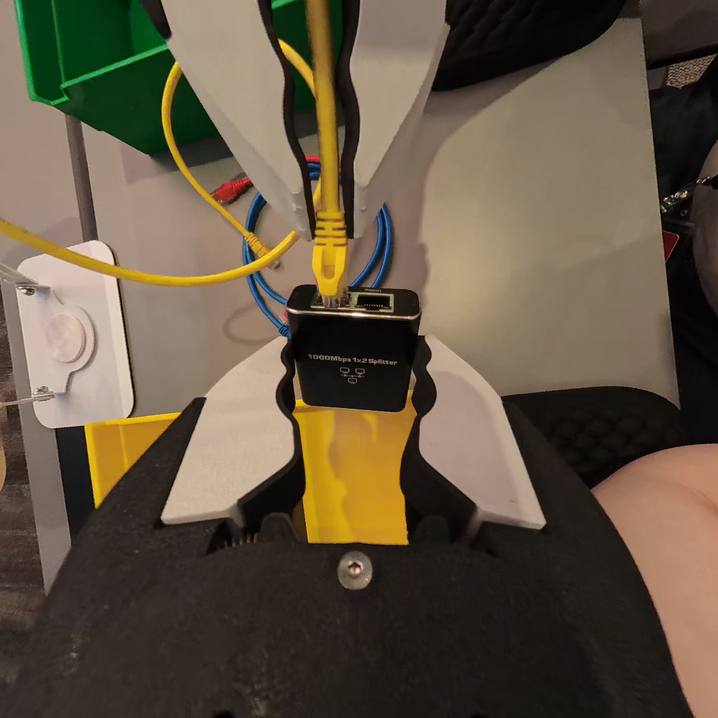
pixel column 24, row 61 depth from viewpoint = 25.5 cm
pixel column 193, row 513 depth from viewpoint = 6.1 cm
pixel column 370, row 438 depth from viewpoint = 30.9 cm
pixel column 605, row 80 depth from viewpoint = 25.0 cm
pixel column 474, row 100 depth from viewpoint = 27.3 cm
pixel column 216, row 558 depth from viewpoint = 5.0 cm
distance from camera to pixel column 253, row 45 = 7.0 cm
